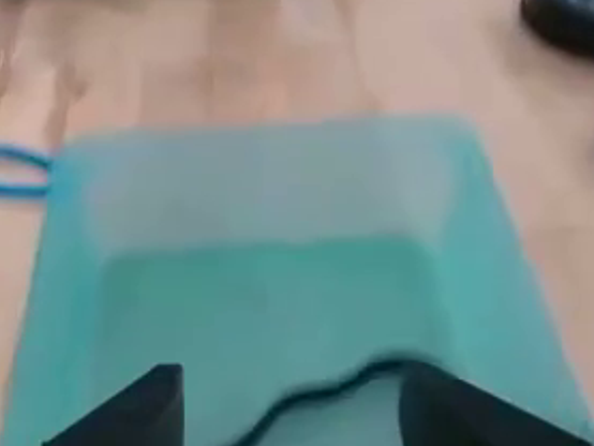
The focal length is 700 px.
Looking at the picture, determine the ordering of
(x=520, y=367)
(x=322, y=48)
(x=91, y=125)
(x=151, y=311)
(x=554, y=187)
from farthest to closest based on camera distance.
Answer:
1. (x=322, y=48)
2. (x=91, y=125)
3. (x=554, y=187)
4. (x=151, y=311)
5. (x=520, y=367)

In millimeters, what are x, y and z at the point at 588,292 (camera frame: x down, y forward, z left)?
(33, 339, -135)

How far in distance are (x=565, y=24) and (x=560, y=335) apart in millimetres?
237

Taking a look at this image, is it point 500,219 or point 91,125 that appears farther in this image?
point 91,125

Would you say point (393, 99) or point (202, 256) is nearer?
point (202, 256)

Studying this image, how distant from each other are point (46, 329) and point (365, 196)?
162mm

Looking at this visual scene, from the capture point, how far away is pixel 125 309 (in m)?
0.323

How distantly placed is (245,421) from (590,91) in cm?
30.7

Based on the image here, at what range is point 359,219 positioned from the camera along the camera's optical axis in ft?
1.155

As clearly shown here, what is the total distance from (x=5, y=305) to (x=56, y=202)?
71 millimetres

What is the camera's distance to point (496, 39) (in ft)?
1.611

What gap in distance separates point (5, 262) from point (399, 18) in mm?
322

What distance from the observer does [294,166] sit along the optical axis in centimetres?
32.6

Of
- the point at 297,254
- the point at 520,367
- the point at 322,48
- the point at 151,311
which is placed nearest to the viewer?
the point at 520,367

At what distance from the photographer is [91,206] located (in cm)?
32.3

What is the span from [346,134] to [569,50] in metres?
0.233

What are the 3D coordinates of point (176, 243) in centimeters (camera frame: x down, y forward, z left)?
(1.1, 35.1, 6.2)

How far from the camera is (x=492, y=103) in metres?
0.441

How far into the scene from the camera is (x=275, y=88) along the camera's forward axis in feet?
1.477

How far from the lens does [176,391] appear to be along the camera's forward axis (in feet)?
0.309

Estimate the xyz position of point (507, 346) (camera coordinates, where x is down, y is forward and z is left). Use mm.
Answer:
(50, 284, -82)

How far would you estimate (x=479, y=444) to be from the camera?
8.1 cm

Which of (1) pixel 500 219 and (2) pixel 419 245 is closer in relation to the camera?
(1) pixel 500 219
